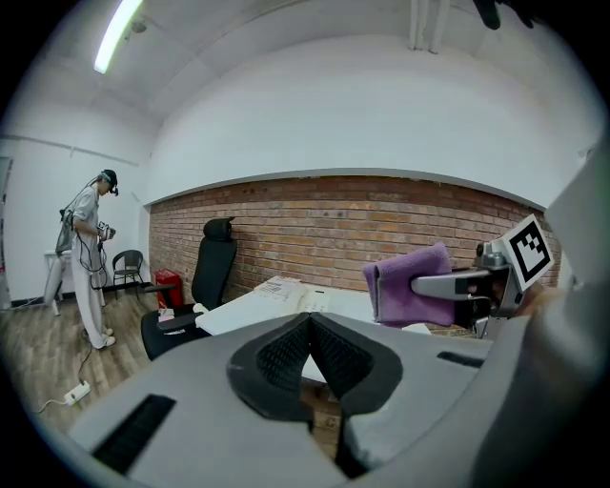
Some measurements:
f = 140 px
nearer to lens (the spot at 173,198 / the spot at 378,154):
the spot at 378,154
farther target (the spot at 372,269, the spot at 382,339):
the spot at 372,269
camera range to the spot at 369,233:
794 mm
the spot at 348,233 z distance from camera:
830 mm
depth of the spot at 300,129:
756 mm
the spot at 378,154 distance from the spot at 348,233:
463 mm
